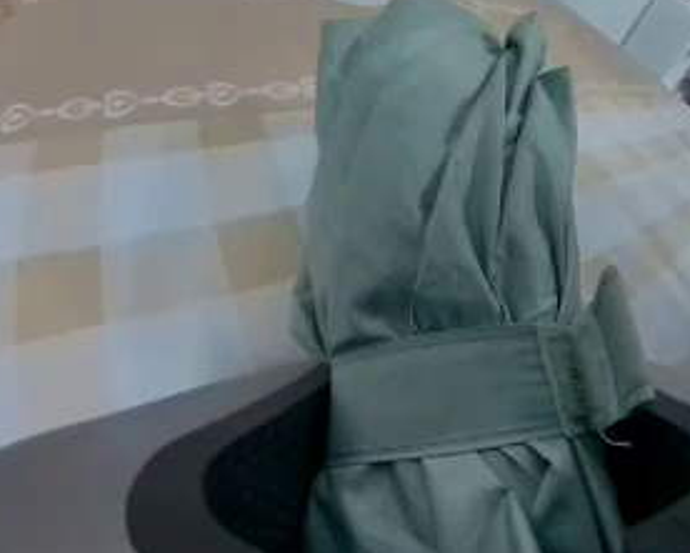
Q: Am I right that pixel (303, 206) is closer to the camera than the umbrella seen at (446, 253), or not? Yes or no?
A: no
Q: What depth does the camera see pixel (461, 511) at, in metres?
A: Close to 0.083m.
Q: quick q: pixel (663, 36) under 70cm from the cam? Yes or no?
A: no
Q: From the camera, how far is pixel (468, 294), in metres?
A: Approximately 0.098m.
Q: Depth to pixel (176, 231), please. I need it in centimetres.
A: It's about 14.6cm away.
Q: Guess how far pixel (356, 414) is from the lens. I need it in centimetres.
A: Roughly 10.2cm.
